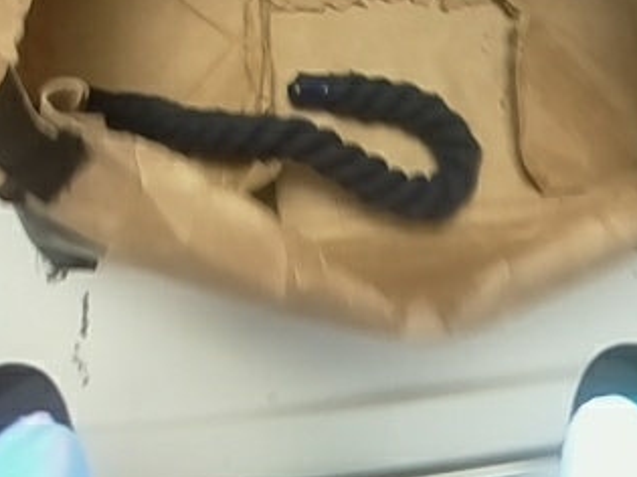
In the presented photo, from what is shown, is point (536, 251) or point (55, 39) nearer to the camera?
point (536, 251)

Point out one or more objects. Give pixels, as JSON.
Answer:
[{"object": "crumpled brown paper basin", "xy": [356, 267]}, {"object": "blue rope", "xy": [336, 142]}]

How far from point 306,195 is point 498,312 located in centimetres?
13.7

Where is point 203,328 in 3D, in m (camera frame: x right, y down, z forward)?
(-0.047, 0.037, 0.278)

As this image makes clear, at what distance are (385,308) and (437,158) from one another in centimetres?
14.1

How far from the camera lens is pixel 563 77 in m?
0.28

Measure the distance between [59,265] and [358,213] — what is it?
12.7 centimetres

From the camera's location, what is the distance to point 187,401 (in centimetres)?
27.7

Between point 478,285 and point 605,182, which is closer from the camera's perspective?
point 478,285

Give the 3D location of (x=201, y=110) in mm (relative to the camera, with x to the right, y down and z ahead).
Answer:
(-46, -50, 256)

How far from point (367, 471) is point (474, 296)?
15.5cm

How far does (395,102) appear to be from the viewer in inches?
10.51

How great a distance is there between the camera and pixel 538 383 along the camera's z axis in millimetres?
279

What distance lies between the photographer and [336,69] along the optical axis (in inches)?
10.98

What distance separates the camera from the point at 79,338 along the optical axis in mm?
277

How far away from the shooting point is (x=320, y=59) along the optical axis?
0.915ft

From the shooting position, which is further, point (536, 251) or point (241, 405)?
point (241, 405)

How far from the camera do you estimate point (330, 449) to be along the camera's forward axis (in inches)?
10.93
